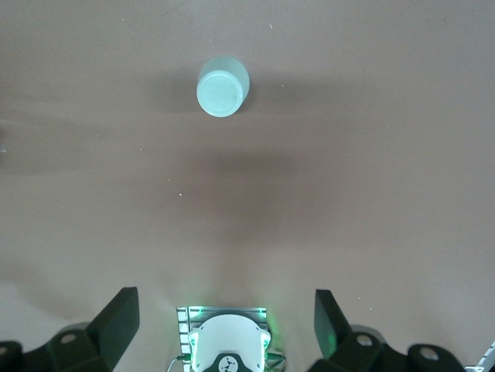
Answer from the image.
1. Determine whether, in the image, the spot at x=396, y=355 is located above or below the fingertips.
below
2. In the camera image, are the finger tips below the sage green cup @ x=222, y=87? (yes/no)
yes
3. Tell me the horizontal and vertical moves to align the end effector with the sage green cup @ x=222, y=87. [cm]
left by 2.0 cm and up by 15.6 cm
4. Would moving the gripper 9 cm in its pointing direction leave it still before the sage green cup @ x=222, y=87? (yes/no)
yes
